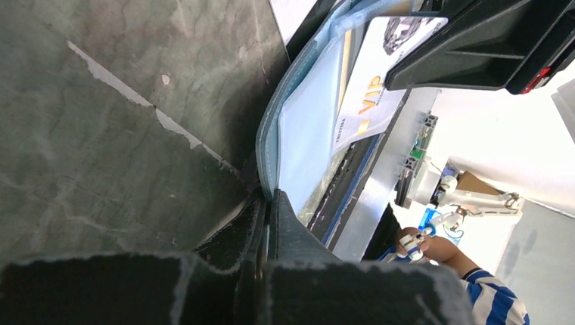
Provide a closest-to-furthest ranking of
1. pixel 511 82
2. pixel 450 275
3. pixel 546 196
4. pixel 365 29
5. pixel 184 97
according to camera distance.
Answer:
1. pixel 450 275
2. pixel 184 97
3. pixel 365 29
4. pixel 511 82
5. pixel 546 196

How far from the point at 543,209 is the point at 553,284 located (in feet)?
1.623

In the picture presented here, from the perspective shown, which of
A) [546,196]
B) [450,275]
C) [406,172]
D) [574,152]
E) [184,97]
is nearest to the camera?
[450,275]

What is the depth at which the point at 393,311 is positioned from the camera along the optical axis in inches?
1.21

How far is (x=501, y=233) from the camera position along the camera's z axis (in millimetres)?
2293

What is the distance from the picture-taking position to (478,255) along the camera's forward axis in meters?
2.293

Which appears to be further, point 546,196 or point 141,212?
point 546,196

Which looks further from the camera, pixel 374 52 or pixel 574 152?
pixel 574 152

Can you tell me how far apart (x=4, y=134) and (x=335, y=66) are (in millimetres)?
127

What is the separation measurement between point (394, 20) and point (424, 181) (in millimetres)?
943

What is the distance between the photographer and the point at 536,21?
0.576 feet

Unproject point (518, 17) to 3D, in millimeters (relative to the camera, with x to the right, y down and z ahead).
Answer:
(128, -80, 179)

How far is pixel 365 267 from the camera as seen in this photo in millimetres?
34

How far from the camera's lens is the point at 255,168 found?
0.489 feet

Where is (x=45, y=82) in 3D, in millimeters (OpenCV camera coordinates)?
(-47, -16, 62)

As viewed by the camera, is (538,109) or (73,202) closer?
(73,202)

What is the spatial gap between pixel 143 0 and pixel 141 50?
0.011 metres

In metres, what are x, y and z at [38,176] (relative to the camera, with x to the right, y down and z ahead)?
(-0.053, 0.003, 0.068)

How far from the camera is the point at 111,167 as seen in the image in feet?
0.271

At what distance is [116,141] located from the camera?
8.1 centimetres

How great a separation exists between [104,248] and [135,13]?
63 mm

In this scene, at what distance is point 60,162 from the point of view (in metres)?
0.071

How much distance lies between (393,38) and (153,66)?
0.133m
